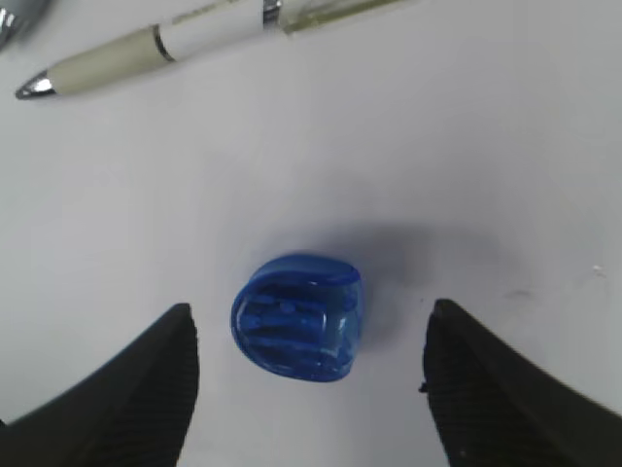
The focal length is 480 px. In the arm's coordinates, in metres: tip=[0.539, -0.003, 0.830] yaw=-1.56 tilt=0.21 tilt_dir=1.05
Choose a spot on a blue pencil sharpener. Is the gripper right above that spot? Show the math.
Blue pencil sharpener: at (299, 319)
Where the gripper would land: (321, 273)
Gap right in the picture ≈ -0.006 m
Gap up in the picture ≈ -0.015 m
Picture right, in the arm's axes = (cos(yaw), sin(yaw)) = (cos(-1.56), sin(-1.56)) = (0.011, -1.000)
Picture up, in the arm's axes = (-sin(yaw), cos(yaw)) = (1.000, 0.011)
Move = gap right × picture right + gap up × picture up = -0.006 × (0.011, -1.000) + (-0.015) × (1.000, 0.011) = (-0.015, 0.006) m
New position = tip + move = (0.539, -0.003) + (-0.015, 0.006) = (0.524, 0.003) m
Length of the move = √((-0.015)² + 0.006²) = 0.016 m
Lined up (within 0.02 m)? 0.016 < 0.02, so yes
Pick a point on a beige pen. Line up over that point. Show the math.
Beige pen: at (165, 44)
Where the gripper would land: (321, 273)
Gap right in the picture ≈ -0.050 m
Gap up in the picture ≈ 0.066 m
Picture right, in the arm's axes = (cos(yaw), sin(yaw)) = (cos(-1.56), sin(-1.56)) = (0.011, -1.000)
Picture up, in the arm's axes = (-sin(yaw), cos(yaw)) = (1.000, 0.011)
Move = gap right × picture right + gap up × picture up = -0.050 × (0.011, -1.000) + 0.066 × (1.000, 0.011) = (0.065, 0.051) m
New position = tip + move = (0.539, -0.003) + (0.065, 0.051) = (0.604, 0.048) m
Length of the move = √(0.065² + 0.051²) = 0.083 m
Lined up to begin with (within 0.02 m)? 0.083 ≥ 0.02, so no
